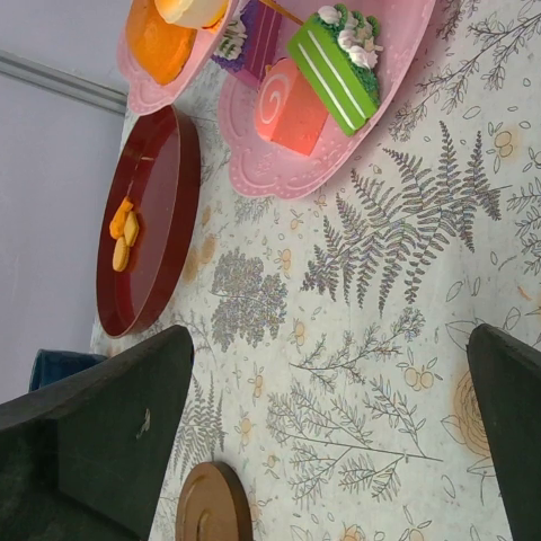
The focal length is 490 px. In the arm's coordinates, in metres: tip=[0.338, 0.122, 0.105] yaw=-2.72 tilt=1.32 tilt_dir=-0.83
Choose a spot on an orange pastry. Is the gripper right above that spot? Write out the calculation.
Orange pastry: at (160, 42)
Going straight down, the gripper lands at: (513, 360)
Error right in the image ≈ -0.136 m
Error up in the image ≈ 0.195 m
Image right, in the arm's axes = (cos(yaw), sin(yaw)) = (cos(-2.72), sin(-2.72)) = (-0.912, -0.409)
Image up, in the arm's axes = (-sin(yaw), cos(yaw)) = (0.409, -0.912)
Move = error right × image right + error up × image up = -0.136 × (-0.912, -0.409) + 0.195 × (0.409, -0.912) = (0.204, -0.122) m
New position = tip + move = (0.338, 0.122) + (0.204, -0.122) = (0.542, 0.000) m
Length of the move = √(0.204² + (-0.122)²) = 0.238 m
Lined up (within 0.02 m)? 0.238 ≥ 0.02, so no
